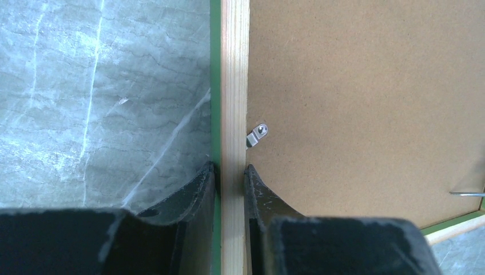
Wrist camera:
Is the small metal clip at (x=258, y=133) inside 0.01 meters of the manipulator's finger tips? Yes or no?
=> no
